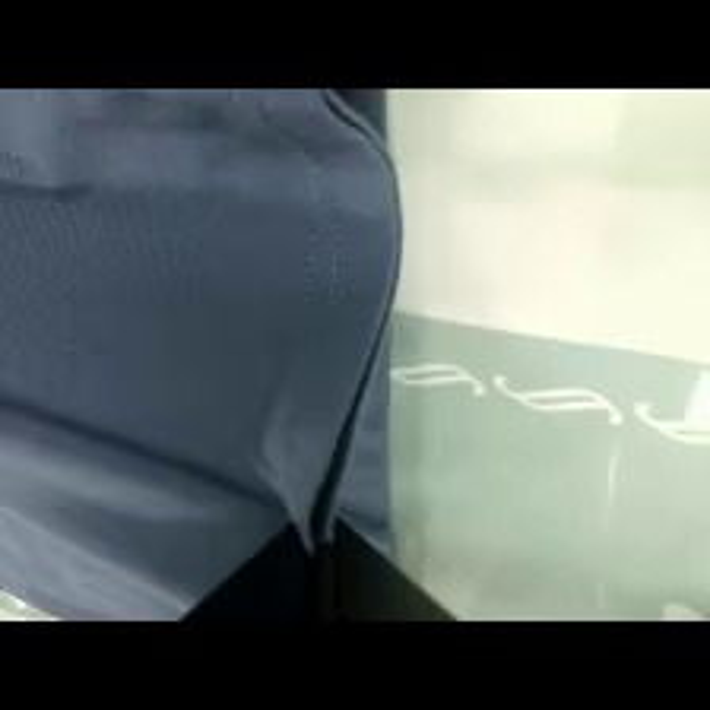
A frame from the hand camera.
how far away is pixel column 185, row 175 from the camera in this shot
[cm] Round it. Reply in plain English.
The distance from the camera to pixel column 185, row 175 is 20 cm.
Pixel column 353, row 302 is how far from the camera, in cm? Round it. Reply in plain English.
In this image, the depth of pixel column 353, row 302 is roughly 21 cm.
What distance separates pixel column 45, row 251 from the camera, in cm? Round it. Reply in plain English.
Along the camera's viewing axis, pixel column 45, row 251 is 23 cm out.
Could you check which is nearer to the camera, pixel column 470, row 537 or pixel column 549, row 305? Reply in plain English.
Pixel column 470, row 537 and pixel column 549, row 305 differ in depth, and the closer of them is pixel column 549, row 305.
